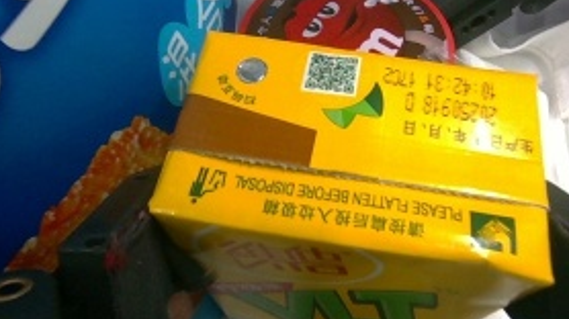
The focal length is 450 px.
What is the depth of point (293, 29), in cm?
12.7
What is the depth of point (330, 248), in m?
0.064
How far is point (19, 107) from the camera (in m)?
0.063
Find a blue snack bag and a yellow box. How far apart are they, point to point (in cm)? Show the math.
Blue snack bag: pixel (33, 33), depth ≈ 6.3 cm
Yellow box: pixel (353, 193), depth ≈ 6.4 cm
Gap in the image plane ≈ 5.1 cm
Depth gap = 6.4 - 6.3 = 0.1 cm
Distance = sqrt(gap in the image plane^2 + depth gap^2) = sqrt(5.1^2 + 0.1^2) = 5.1 cm
